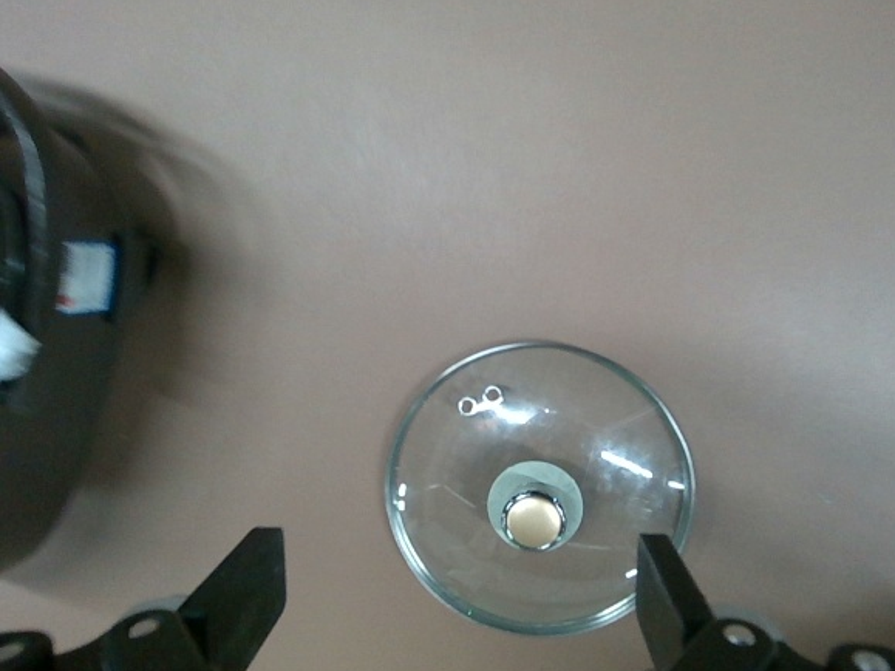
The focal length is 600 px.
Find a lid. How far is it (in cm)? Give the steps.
Location: (464, 504)
Edges: (448, 603), (628, 371)
Size in pixels = sqrt((628 - 448)^2 + (603 - 371)^2) = 294 px
True size ≈ 24.2 cm
Depth = focal length * true size / size in pixels = 600 * 24.2 / 294 = 49.4 cm
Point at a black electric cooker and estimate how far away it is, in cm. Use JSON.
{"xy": [48, 348], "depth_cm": 35.7}
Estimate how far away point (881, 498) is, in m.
0.46
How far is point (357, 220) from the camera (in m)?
0.46
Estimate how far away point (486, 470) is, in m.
0.48
